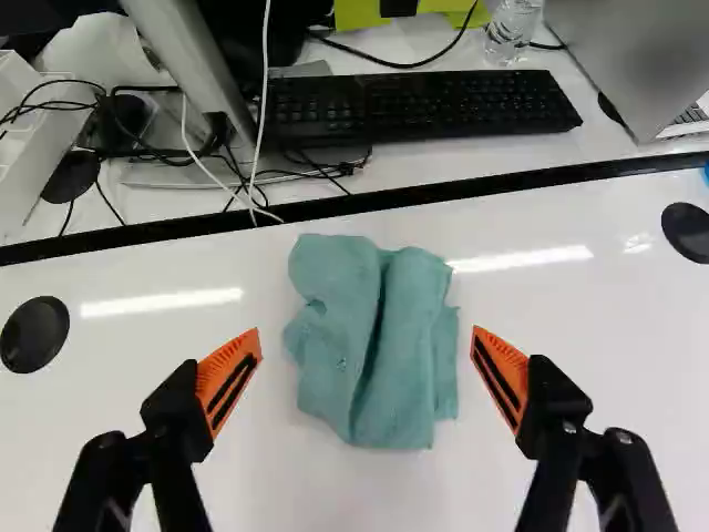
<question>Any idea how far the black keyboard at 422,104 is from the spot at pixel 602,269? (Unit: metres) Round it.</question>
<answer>It's about 0.31m.</answer>
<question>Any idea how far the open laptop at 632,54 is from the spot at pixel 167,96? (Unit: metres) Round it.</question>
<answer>It's about 0.66m.</answer>
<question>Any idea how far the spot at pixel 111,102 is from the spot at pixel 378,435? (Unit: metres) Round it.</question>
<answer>It's about 0.55m.</answer>
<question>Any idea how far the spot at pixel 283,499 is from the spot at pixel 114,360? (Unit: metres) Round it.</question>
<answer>It's about 0.23m.</answer>
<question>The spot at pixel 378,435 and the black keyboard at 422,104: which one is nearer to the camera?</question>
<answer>Looks like the spot at pixel 378,435.</answer>
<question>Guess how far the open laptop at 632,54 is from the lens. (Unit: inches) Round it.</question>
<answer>13in or so.</answer>
